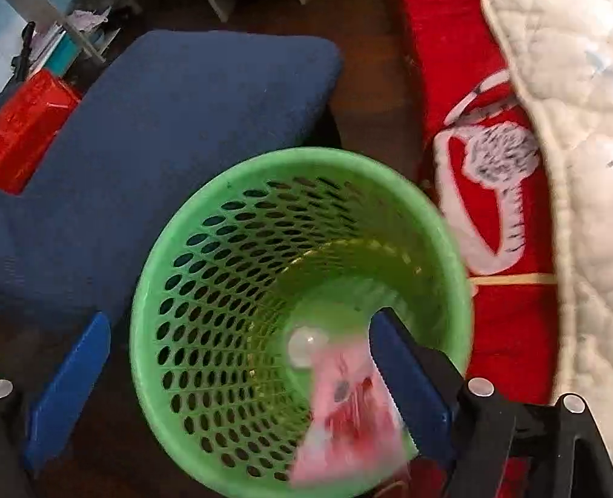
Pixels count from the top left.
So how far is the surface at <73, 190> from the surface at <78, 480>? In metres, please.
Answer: roughly 0.775m
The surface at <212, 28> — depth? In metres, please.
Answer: roughly 1.283m
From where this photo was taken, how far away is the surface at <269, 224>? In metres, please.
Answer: roughly 0.363m
